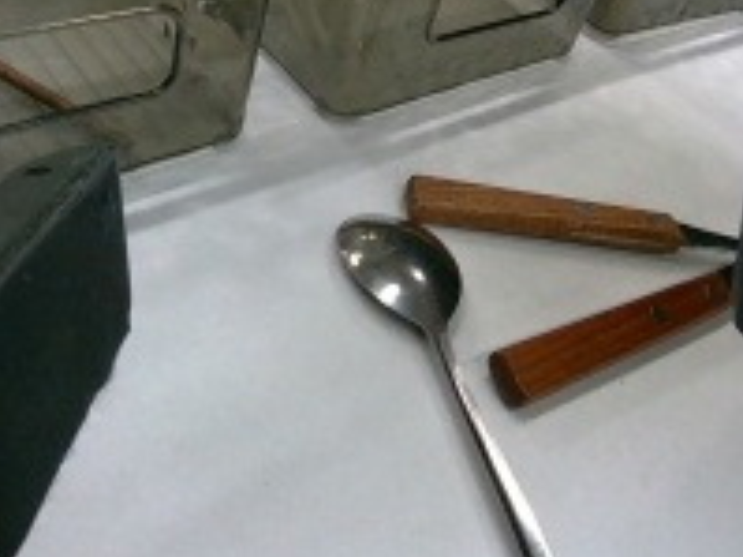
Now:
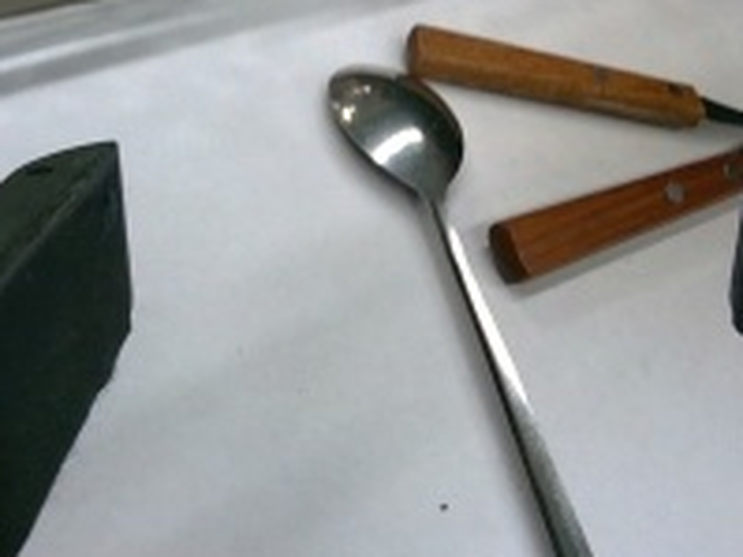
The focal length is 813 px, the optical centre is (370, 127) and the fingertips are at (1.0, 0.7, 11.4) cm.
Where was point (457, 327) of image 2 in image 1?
[464, 451]
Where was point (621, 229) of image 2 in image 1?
[611, 352]
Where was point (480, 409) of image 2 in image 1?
[490, 529]
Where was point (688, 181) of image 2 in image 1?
[673, 302]
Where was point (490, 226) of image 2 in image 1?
[490, 355]
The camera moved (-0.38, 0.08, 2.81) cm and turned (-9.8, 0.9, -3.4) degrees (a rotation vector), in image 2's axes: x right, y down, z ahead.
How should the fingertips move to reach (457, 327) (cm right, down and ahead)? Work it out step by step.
In image 1: (464, 451)
Lens distortion: small
Without the rotation = (464, 451) rotated by (9.8, -0.9, 3.4) degrees = (432, 303)
Disparity in x = 432 - 457 = -25 px
Pixels from centre = 432 - 370 = 62 px
Depth = (focal length * move right - pixels from centre * move ahead) / disparity = (813 * (-0.38) - 62 * 2.81) / (-25) = (-308.94 - 174.22) / (-25) = -483.16 / (-25) = 19.3 cm
Right of the camera = (x - centre x) * depth / focal length = (457 - 370) * 19.3 / 813 = 2.1 cm
Down from the camera = (y - centre y) * depth / focal length = (327 - 127) * 19.3 / 813 = 4.7 cm
From the fingertips = (right, down, depth) - fingertips = (2.1, 4.7, 19.3) - (1.0, 0.7, 11.4) = (1.1, 4.0, 7.9) cm
Between the fingers? no
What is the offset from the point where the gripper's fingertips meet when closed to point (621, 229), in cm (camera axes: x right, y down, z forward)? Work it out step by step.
In image 1: (611, 352)
Lens distortion: small
Without the rotation = (611, 352) rotated by (9.8, -0.9, 3.4) degrees = (580, 220)
Disparity in x = 580 - 621 = -41 px
Pixels from centre = 580 - 370 = 210 px
Depth = (focal length * move right - pixels from centre * move ahead) / disparity = (813 * (-0.38) - 210 * 2.81) / (-41) = (-308.94 - 590.1) / (-41) = -899.04 / (-41) = 21.9 cm
Right of the camera = (x - centre x) * depth / focal length = (621 - 370) * 21.9 / 813 = 6.8 cm
Down from the camera = (y - centre y) * depth / focal length = (229 - 127) * 21.9 / 813 = 2.7 cm
From the fingertips = (right, down, depth) - fingertips = (6.8, 2.7, 21.9) - (1.0, 0.7, 11.4) = (5.8, 2.0, 10.5) cm
Between the fingers? no
